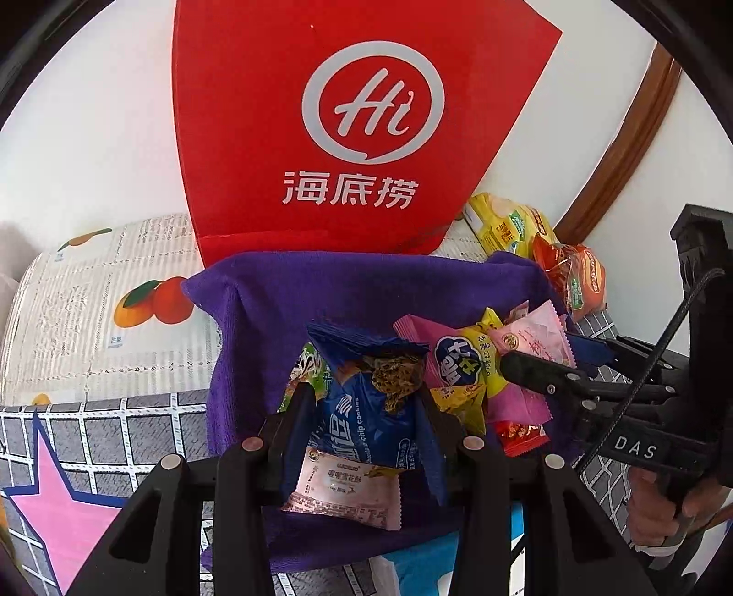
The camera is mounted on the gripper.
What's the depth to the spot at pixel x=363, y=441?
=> 10.1 cm
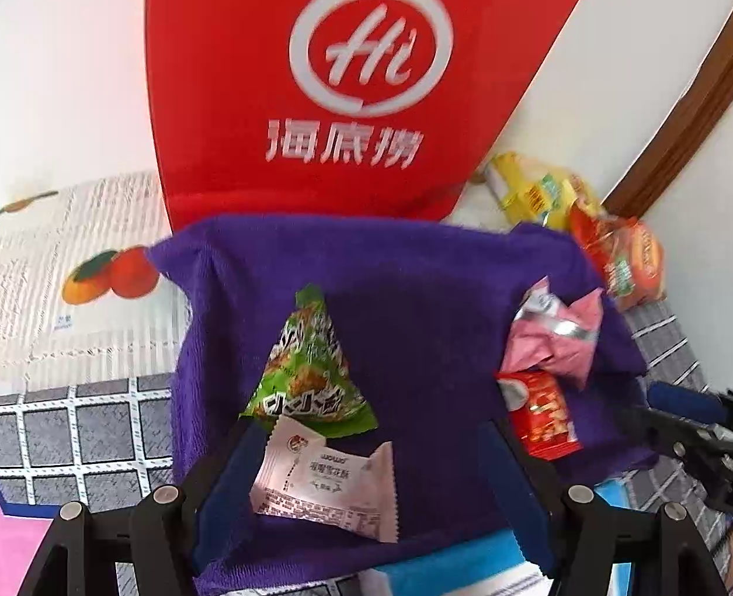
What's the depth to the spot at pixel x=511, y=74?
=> 17.8 cm
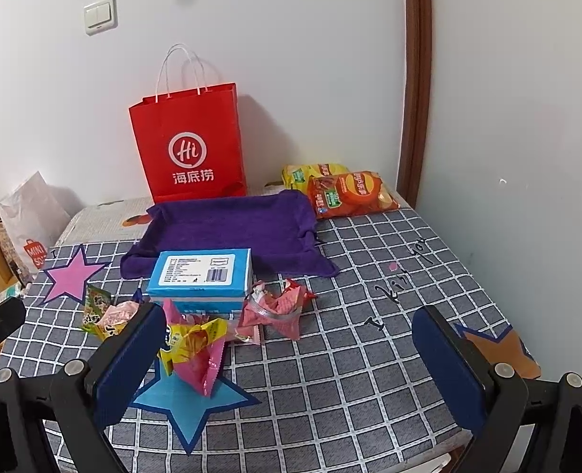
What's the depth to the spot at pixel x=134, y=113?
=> 50.4 cm
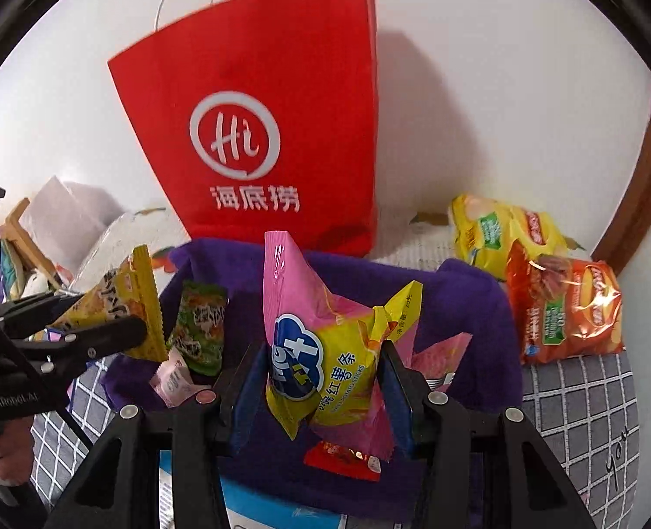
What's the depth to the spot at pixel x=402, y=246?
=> 31.3 cm
